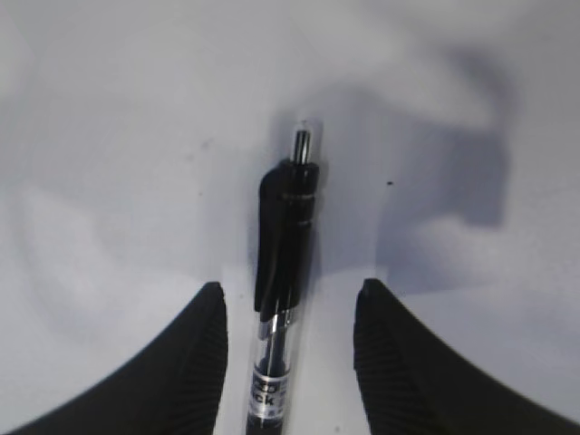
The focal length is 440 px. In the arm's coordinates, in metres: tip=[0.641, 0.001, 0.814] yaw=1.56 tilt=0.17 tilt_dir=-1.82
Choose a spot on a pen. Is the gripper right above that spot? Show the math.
Pen: at (288, 186)
Spot straight below the gripper: (290, 280)
Gap right in the image ≈ -0.001 m
Gap up in the image ≈ 0.027 m
Image right, in the arm's axes = (cos(yaw), sin(yaw)) = (cos(1.56), sin(1.56)) = (0.011, 1.000)
Image up, in the arm's axes = (-sin(yaw), cos(yaw)) = (-1.000, 0.011)
Move = gap right · image right + gap up · image up = -0.001 · (0.011, 1.000) + 0.027 · (-1.000, 0.011) = (-0.027, -0.001) m
New position = tip + move = (0.641, 0.001) + (-0.027, -0.001) = (0.614, 0.000) m
Distance to move = √((-0.027)² + (-0.001)²) = 0.027 m
Lined up (within 0.02 m)? 0.027 ≥ 0.02, so no
